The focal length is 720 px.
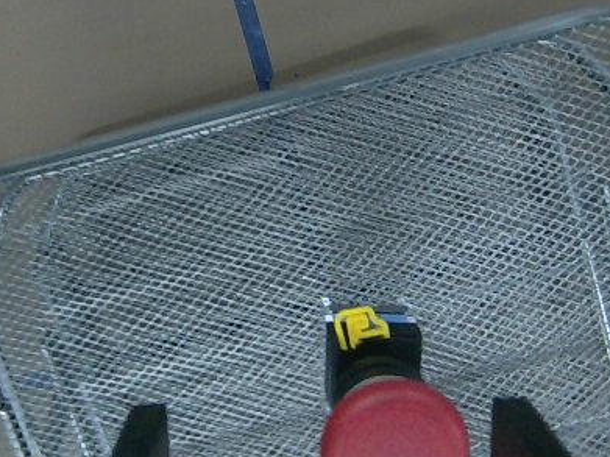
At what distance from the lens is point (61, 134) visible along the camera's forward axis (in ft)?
1.278

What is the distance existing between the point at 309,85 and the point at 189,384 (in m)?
0.205

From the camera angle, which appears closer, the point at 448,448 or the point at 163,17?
the point at 448,448

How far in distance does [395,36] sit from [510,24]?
0.062 m

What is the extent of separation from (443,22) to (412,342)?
203mm

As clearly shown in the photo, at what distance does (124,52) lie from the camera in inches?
14.93

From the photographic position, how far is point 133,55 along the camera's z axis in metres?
0.380

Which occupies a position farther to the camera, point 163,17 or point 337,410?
point 163,17

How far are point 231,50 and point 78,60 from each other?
8.2cm

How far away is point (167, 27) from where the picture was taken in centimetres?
37.7

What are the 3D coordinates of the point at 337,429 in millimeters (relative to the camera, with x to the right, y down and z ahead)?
(9, 53, 197)

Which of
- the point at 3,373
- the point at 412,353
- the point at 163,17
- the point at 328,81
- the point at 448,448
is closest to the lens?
the point at 448,448

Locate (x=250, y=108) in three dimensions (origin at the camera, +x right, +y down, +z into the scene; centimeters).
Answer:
(-1.7, -3.8, 22.8)

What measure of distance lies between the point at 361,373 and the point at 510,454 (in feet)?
0.277

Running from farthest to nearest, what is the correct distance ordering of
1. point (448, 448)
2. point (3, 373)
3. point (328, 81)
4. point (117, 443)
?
point (3, 373) → point (328, 81) → point (448, 448) → point (117, 443)

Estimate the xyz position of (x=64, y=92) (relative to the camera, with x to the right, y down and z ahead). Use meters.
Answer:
(-0.130, -0.073, 0.383)

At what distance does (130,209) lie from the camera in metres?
0.384

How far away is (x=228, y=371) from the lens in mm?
378

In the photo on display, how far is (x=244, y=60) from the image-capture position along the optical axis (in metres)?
0.384

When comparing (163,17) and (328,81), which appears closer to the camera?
(328,81)

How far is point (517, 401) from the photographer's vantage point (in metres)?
0.155

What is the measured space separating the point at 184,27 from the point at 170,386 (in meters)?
0.189

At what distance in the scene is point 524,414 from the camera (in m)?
0.147
